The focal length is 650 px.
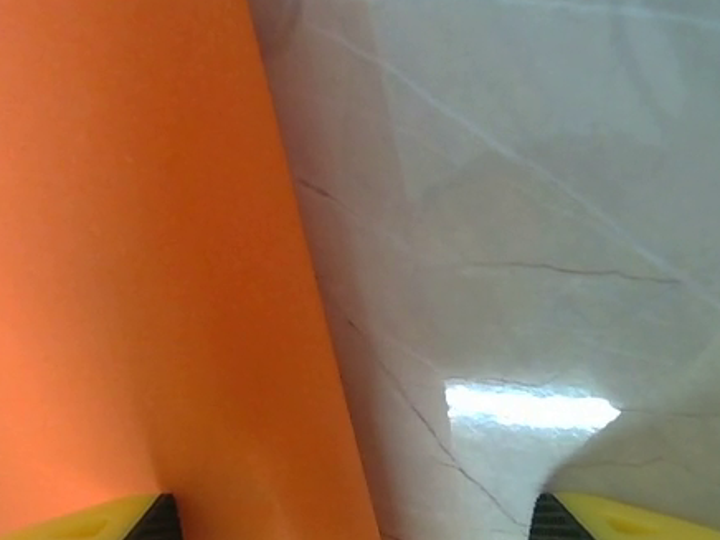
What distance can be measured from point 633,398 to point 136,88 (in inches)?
2.80

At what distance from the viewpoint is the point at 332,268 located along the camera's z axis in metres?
0.094

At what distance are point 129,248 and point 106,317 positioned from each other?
0.011m

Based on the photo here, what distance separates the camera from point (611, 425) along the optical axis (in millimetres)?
82

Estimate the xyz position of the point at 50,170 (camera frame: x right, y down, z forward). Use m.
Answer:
(-0.040, -0.013, 0.083)

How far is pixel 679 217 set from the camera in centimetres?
7.0

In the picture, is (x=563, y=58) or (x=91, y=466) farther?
(x=91, y=466)

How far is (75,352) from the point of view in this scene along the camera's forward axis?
0.302ft

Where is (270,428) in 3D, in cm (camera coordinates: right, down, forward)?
(-1.2, 2.2, 8.9)

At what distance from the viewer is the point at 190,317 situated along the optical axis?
0.085 m

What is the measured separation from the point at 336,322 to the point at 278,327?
1.3cm

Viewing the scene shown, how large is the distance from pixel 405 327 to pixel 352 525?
0.033 meters

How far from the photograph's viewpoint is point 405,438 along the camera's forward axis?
99mm

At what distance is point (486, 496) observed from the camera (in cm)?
9.6

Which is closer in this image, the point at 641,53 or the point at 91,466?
the point at 641,53

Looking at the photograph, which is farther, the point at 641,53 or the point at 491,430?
the point at 491,430

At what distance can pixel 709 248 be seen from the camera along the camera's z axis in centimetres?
7.0
